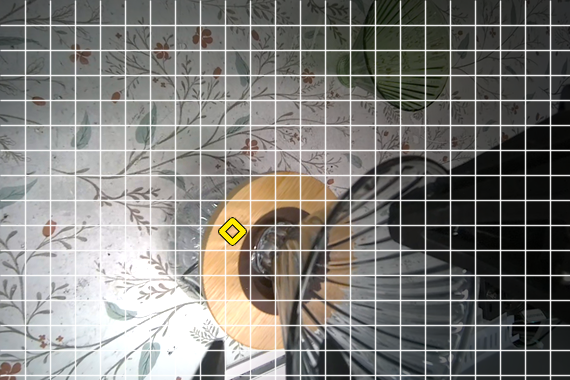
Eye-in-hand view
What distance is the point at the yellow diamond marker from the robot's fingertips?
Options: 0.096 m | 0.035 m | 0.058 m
0.096 m
